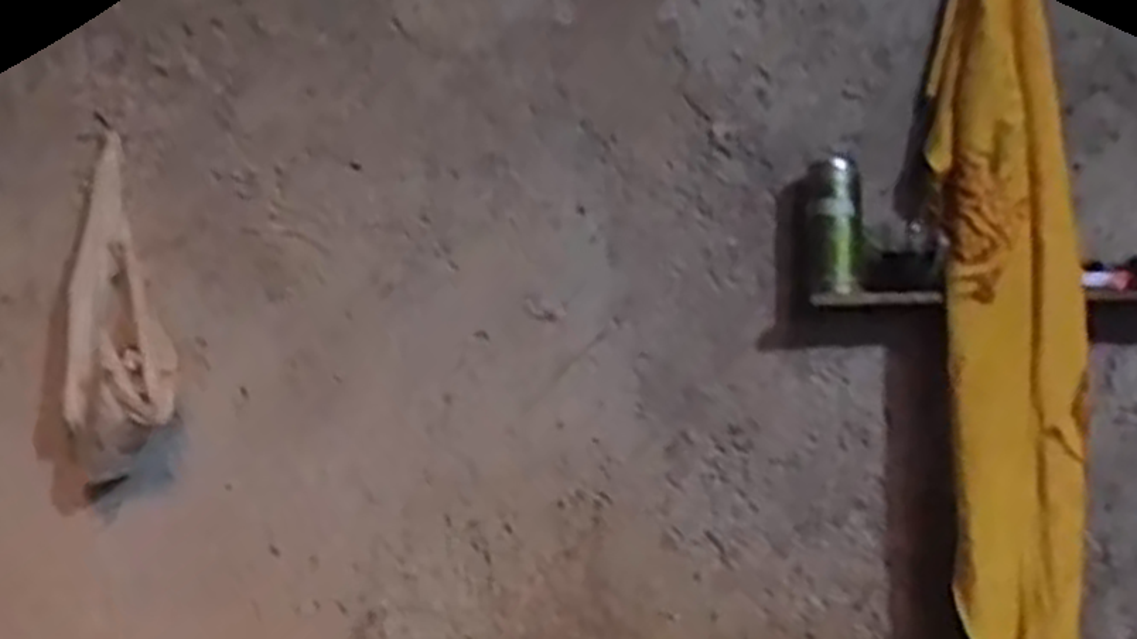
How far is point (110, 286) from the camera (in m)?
1.228
